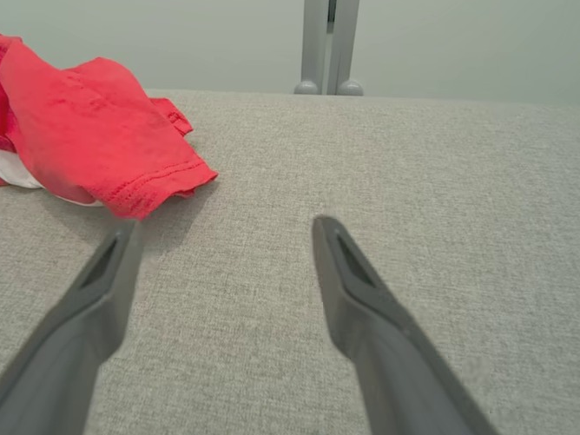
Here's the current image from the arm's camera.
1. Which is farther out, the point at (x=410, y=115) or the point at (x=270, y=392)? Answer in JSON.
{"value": "point at (x=410, y=115)"}
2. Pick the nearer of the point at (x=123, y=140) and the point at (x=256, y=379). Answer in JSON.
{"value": "point at (x=256, y=379)"}
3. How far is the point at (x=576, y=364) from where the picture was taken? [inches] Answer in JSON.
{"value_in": 8.1}
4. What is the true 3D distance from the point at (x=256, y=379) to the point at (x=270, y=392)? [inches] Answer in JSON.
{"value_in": 0.3}
